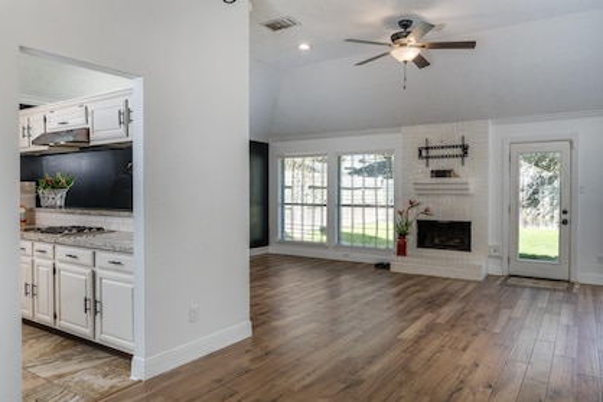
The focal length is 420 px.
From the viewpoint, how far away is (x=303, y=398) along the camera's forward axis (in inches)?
105

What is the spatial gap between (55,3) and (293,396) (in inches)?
107

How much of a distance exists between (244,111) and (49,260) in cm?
217

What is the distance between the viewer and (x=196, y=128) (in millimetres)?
3254

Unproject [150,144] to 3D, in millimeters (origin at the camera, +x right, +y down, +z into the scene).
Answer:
(-1030, -387, 2952)

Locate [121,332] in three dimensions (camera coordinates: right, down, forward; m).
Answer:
(-1.36, 1.00, 3.26)

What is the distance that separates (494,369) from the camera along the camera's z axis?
3.02 m

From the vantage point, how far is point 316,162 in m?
8.61

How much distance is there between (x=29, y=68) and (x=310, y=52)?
11.2 feet

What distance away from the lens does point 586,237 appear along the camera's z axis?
583 centimetres

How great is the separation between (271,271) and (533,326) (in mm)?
4136

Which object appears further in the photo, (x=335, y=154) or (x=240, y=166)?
(x=335, y=154)

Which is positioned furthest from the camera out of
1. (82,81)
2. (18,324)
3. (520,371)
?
(82,81)

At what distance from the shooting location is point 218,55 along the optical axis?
3395 millimetres

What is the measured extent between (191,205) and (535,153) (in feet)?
17.8

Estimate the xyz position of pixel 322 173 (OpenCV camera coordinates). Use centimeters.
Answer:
(45, -56, 852)

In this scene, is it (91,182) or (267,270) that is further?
(267,270)

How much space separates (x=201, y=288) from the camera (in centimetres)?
332

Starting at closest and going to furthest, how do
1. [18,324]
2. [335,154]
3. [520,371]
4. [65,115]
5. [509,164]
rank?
[18,324]
[520,371]
[65,115]
[509,164]
[335,154]

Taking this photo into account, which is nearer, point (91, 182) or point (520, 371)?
point (520, 371)

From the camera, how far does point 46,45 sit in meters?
2.39

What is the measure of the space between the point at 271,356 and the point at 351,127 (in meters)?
5.36

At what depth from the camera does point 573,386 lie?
2.72 metres
